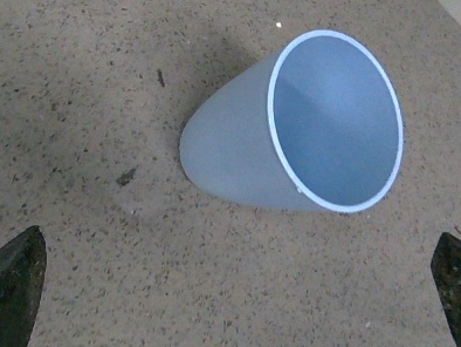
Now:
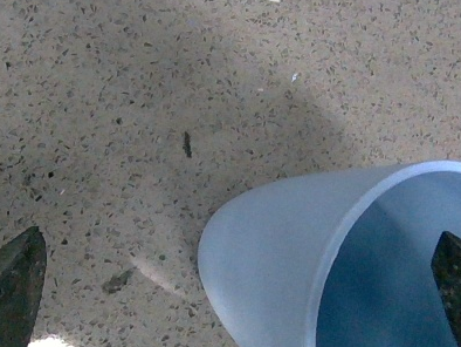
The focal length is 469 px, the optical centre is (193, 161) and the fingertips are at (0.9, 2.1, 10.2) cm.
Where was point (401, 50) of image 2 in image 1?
[296, 9]
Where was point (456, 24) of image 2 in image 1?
out of view
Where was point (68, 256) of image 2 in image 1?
[89, 160]
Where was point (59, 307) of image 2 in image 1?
[88, 197]
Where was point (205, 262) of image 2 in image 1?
[186, 158]
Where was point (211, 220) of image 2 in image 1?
[184, 130]
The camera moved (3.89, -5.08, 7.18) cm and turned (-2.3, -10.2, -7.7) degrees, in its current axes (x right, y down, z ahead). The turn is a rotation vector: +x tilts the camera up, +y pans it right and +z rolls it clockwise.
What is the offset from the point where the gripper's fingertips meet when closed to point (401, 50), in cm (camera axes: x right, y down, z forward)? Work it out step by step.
In image 1: (296, 9)
Lens distortion: small
Without the rotation = (296, 9) rotated by (2.3, 10.2, 7.7) degrees = (413, 0)
Shift in y = 0 - 50 = -50 px
Pixels from centre = 0 - 161 = -161 px
Depth = (focal length * move down - pixels from centre * move ahead) / shift = (469 * (-5.08) - (-161) * 7.18) / (-50) = (-2382.52 - (-1155.98)) / (-50) = -1226.54 / (-50) = 24.5 cm
Right of the camera = (x - centre x) * depth / focal length = (401 - 193) * 24.5 / 469 = 10.9 cm
Down from the camera = (y - centre y) * depth / focal length = (50 - 161) * 24.5 / 469 = -5.8 cm
From the fingertips = (right, down, depth) - fingertips = (10.9, -5.8, 24.5) - (0.9, 2.1, 10.2) = (10.0, -7.9, 14.3) cm
Between the fingers? no
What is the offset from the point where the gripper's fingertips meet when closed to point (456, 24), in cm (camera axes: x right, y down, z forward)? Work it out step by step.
In image 1: out of view, so can't triangulate
Estimated depth ~ 26.1 cm
Right of the camera ~ 14.8 cm
Down from the camera ~ -7.7 cm
From the fingertips = (right, down, depth) - fingertips = (14.8, -7.7, 26.1) - (0.9, 2.1, 10.2) = (13.9, -9.8, 15.9) cm
Between the fingers? no
